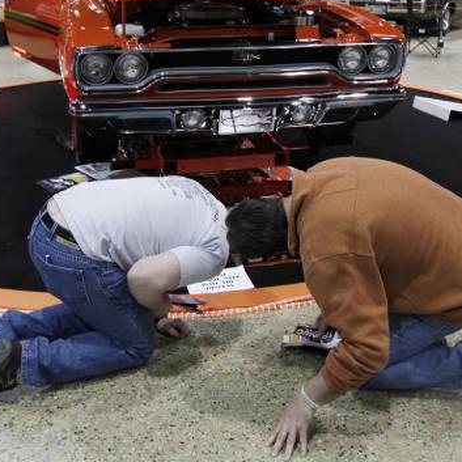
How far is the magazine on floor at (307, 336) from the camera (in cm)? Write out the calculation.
Opposite edges: (282, 336), (340, 339)
Physical size: about 21.4 cm
Apparent size = sqrt((340 - 282)^2 + (339 - 336)^2) = 58 px
Focal length: about 640 px
Distance = focal length * physical size / apparent size = 640 * 21.4 / 58 = 236.1 cm
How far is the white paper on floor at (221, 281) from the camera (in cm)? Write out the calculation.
Opposite edges: (187, 287), (251, 280)
Physical size: about 29.4 cm
Apparent size = sqrt((251 - 187)^2 + (287 - 280)^2) = 64 px
Distance = focal length * physical size / apparent size = 640 * 29.4 / 64 = 294.0 cm
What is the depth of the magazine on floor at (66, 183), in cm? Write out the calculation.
Opposite edges: (42, 187), (88, 177)
Physical size: about 29.7 cm
Apparent size = sqrt((88 - 42)^2 + (187 - 177)^2) = 47 px
Distance = focal length * physical size / apparent size = 640 * 29.7 / 47 = 404.4 cm
